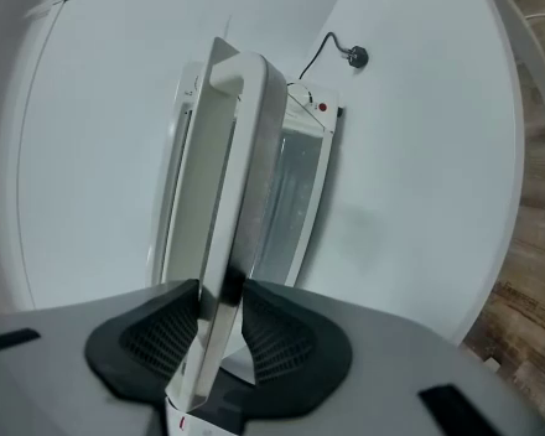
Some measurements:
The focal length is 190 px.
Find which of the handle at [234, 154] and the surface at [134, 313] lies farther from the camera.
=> the handle at [234, 154]
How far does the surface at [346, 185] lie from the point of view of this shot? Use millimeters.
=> 262 millimeters
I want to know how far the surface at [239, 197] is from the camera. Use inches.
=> 3.6 inches
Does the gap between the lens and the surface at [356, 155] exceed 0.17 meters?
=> yep
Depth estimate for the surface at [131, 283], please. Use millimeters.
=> 659 millimeters
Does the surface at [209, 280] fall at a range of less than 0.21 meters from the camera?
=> yep
